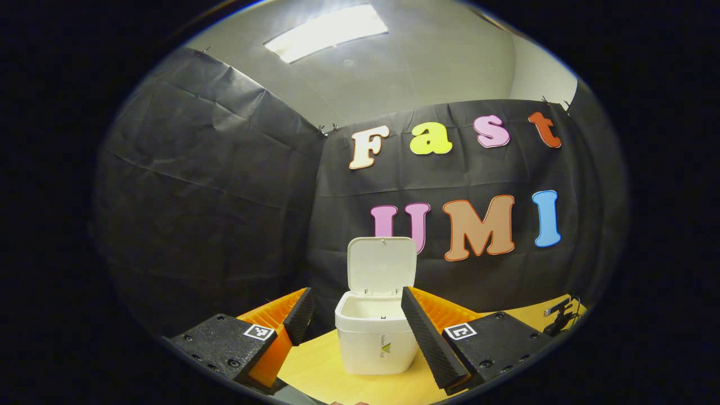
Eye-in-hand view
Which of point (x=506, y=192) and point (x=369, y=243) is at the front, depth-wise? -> Point (x=369, y=243)
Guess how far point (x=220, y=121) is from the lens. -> Roughly 49.5cm
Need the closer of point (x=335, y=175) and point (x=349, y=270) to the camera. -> Point (x=349, y=270)
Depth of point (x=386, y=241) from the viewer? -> Roughly 45.3cm
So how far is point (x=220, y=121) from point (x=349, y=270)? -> Roughly 82.0cm
